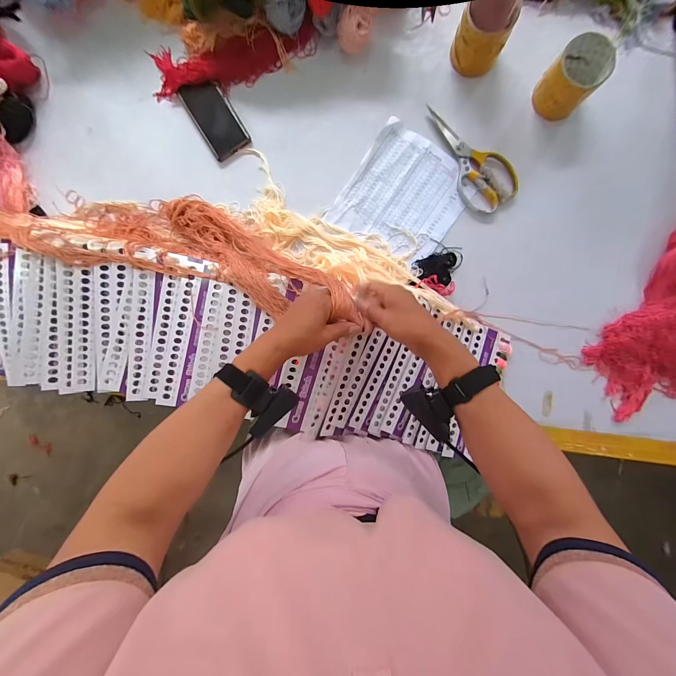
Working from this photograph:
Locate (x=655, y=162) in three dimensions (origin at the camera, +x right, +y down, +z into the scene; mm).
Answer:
(557, -308, 529)

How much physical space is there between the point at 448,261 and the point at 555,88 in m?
0.32

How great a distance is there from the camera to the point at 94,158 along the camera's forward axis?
589mm

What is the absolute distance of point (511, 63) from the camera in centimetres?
54.4

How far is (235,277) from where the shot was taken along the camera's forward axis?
0.48 meters

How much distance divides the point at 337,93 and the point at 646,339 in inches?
28.77

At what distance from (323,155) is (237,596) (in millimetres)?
665

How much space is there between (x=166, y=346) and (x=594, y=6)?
95.5 cm

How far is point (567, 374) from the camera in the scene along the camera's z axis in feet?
1.89

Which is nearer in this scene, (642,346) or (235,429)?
(235,429)

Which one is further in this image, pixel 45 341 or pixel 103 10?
pixel 103 10

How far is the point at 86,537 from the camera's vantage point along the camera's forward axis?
23.8 centimetres

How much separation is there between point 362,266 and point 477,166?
27.6cm

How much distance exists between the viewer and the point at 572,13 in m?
0.54

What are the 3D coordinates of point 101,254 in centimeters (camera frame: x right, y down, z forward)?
(-37.5, -13.2, 47.8)

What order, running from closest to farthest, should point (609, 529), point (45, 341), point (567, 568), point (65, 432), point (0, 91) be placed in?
point (567, 568) → point (609, 529) → point (45, 341) → point (0, 91) → point (65, 432)

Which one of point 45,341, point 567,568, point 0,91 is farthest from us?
point 0,91

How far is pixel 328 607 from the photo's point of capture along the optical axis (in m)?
0.17

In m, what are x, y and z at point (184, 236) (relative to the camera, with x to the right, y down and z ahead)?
(-0.290, -0.192, 0.570)

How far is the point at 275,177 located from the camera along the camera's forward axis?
1.984 feet

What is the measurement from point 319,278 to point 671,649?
42.6cm

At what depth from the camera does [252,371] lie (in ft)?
1.12

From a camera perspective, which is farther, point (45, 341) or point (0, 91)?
point (0, 91)
